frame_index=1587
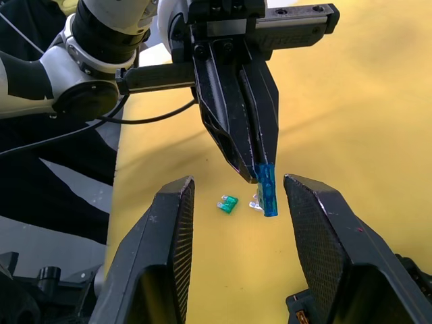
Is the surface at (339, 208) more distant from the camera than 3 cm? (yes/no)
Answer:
Yes
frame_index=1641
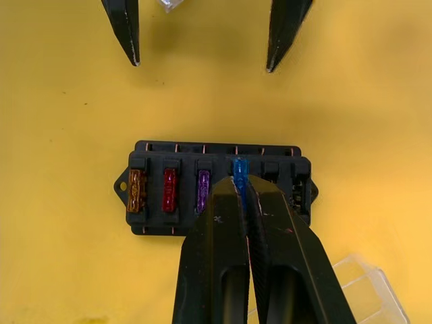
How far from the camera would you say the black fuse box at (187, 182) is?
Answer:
13.2 cm
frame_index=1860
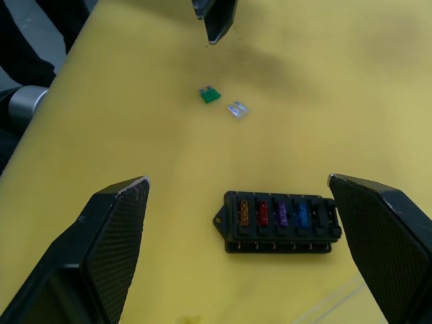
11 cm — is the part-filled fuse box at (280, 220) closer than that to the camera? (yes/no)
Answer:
No
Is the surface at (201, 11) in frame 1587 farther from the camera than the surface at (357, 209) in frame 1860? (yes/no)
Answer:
Yes
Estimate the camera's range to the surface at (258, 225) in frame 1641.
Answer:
6.7 cm
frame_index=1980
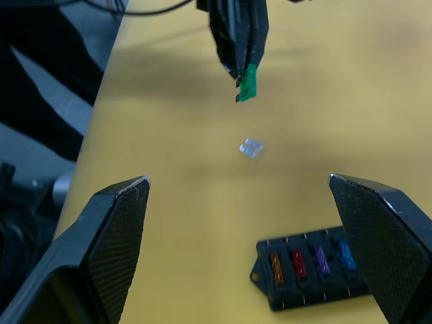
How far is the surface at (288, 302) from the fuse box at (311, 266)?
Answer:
2.8 cm
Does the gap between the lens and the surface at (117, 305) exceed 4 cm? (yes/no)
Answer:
Yes
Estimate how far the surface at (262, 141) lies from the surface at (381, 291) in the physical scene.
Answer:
19.2 cm
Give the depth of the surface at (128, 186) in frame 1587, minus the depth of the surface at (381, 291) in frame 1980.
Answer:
27.3 cm
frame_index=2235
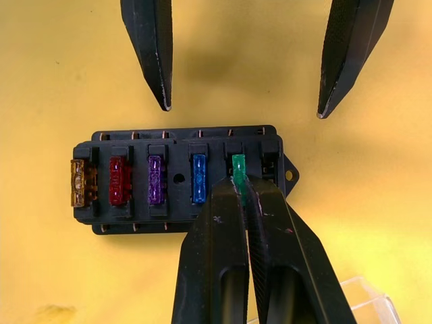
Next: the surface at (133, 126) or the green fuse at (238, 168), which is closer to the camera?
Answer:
The green fuse at (238, 168)
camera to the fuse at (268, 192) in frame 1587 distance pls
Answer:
10.0 cm
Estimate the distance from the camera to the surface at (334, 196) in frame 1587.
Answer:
7.3 cm
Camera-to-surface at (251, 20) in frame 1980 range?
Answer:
14.5 cm
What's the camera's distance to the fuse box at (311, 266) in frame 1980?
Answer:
17.6 cm
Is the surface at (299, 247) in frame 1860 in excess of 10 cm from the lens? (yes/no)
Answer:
Yes
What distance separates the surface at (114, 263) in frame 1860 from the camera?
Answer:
6.9 cm
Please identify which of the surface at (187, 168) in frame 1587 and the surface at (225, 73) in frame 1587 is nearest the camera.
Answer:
The surface at (225, 73) in frame 1587
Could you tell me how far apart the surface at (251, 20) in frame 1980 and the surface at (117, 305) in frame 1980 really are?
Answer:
14.4 cm
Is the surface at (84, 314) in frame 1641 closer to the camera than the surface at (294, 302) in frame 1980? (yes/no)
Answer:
Yes
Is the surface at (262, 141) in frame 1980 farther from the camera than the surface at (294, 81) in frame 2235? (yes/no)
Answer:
Yes
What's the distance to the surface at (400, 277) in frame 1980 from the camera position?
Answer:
6.6 cm
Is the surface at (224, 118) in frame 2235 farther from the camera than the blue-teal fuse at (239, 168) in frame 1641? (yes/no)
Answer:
Yes
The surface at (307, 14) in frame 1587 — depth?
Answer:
13.6 cm
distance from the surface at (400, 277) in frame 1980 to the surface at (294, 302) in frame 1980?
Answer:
12.6 cm
